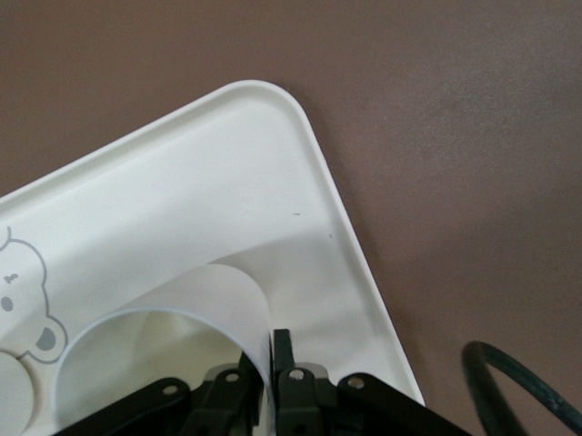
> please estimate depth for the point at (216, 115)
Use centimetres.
It's roughly 19.4 cm from the lens.
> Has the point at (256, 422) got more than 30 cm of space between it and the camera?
no
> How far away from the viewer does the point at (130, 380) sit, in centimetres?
Approximately 15.5 cm.
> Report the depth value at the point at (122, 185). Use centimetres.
It's roughly 20.6 cm from the lens.
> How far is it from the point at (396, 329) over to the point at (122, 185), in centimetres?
Around 17.7 cm, point to point.
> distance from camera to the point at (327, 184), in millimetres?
Approximately 181 mm.
